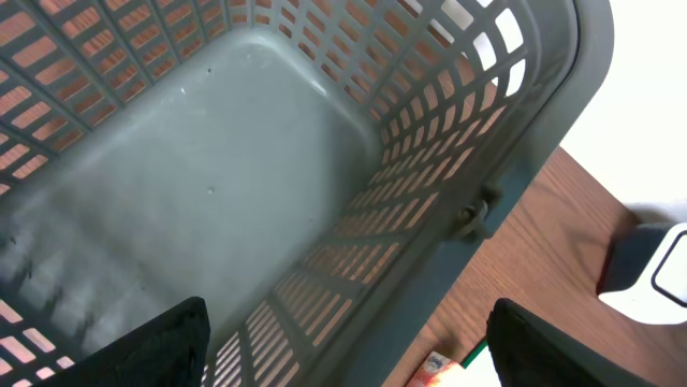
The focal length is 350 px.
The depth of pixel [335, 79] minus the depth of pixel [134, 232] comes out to 0.065 m.
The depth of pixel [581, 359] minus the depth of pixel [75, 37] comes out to -0.189 m.
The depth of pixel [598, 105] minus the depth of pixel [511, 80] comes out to 0.202 m.
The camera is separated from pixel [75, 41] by 0.254 m.
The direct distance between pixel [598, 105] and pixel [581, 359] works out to 0.485 m.
